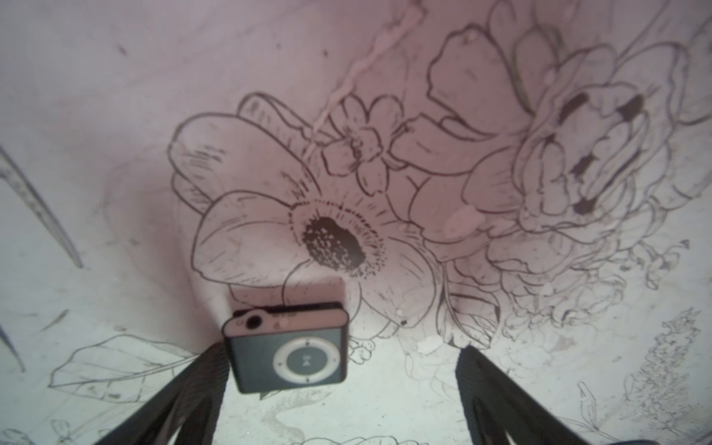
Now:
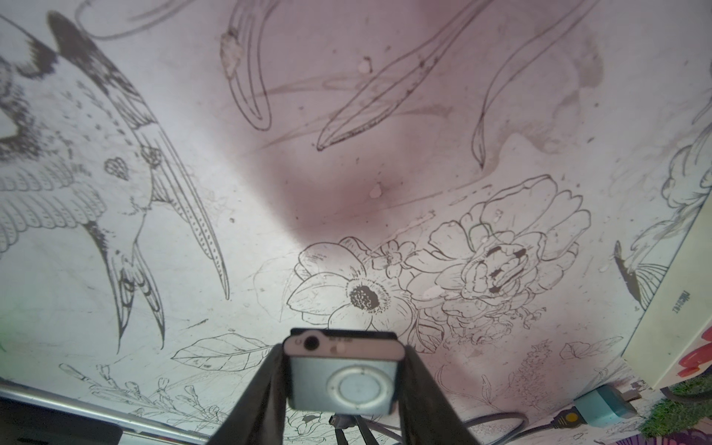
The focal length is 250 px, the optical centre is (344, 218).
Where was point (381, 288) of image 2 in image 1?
[360, 220]
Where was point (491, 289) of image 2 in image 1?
[577, 207]
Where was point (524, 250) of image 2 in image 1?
[640, 100]
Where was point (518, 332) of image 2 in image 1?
[636, 298]
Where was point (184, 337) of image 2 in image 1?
[47, 347]
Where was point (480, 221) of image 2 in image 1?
[533, 23]
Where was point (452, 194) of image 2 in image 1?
out of view
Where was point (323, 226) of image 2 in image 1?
[188, 67]
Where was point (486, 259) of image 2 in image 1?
[560, 132]
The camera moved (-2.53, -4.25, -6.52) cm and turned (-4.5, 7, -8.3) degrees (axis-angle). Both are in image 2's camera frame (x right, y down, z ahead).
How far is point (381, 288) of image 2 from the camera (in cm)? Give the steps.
Same point in image 1: (360, 220)
Lens distortion: small
With the camera's turn undone = (360, 220) rotated by (4.5, -7, 8.3) degrees = (330, 200)
Parallax in y = 200 - 288 = -88 px
Pixels from centre = 200 - 218 = -18 px
Depth = (focal length × move down - pixels from centre × move ahead) / parallax = (250 × (-4.25) - (-18) × (-6.52)) / (-88) = (-1062.5 - 117.36) / (-88) = -1179.86 / (-88) = 13.4 cm
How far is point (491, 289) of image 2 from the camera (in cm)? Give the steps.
Same point in image 1: (577, 207)
Lens distortion: small
With the camera's turn undone = (577, 207) rotated by (4.5, -7, 8.3) degrees = (526, 218)
Parallax in y = 218 - 289 = -71 px
Pixels from centre = 218 - 218 = 0 px
Depth = (focal length × move down - pixels from centre × move ahead) / parallax = (250 × (-4.25) - 0 × (-6.52)) / (-71) = (-1062.5 - 0) / (-71) = -1062.5 / (-71) = 15.0 cm
